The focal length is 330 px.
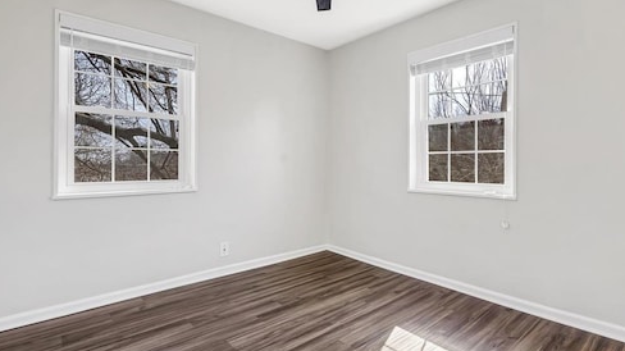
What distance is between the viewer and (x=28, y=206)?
99.2 inches

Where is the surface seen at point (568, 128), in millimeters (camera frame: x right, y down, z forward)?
(1809, -330, 2234)

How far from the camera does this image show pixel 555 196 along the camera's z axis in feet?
7.56

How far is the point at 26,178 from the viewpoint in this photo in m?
2.51

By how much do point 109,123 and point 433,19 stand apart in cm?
302

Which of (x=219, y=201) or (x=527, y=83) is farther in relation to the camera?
(x=219, y=201)

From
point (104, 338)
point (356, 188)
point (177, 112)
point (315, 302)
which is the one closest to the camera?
point (104, 338)

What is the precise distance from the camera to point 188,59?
3.21 meters

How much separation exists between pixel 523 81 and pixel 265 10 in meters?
2.36

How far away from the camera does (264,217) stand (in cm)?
378

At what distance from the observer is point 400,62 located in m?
3.42

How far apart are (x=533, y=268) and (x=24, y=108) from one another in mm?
3880

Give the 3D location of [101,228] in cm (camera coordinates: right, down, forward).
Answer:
(-167, 43, 279)

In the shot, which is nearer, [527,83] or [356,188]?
[527,83]

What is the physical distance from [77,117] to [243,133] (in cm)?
140

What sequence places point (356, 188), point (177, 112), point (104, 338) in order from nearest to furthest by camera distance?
point (104, 338)
point (177, 112)
point (356, 188)

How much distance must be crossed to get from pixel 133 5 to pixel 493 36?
300 centimetres

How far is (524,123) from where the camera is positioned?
8.09 ft

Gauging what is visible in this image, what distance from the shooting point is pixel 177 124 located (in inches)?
128

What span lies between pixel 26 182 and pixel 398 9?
3.30 meters

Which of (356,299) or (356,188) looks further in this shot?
(356,188)

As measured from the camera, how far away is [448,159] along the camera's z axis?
3.11 metres

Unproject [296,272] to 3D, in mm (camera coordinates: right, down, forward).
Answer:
(-155, 1014, 3509)
